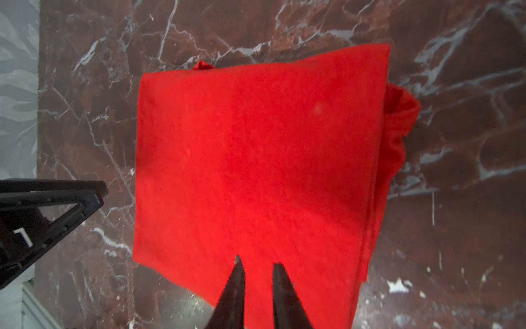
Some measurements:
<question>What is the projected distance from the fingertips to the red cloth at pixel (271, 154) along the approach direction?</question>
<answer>3.0 inches</answer>
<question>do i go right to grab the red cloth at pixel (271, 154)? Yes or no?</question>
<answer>Yes</answer>
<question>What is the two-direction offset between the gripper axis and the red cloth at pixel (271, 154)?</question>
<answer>0.5 inches right and 1.1 inches up</answer>
